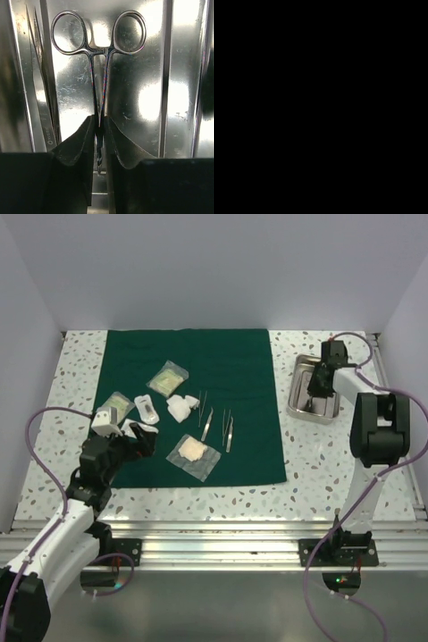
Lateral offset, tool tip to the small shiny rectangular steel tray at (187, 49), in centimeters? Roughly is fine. 6 cm to the right
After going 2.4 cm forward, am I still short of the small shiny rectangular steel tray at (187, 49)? Yes
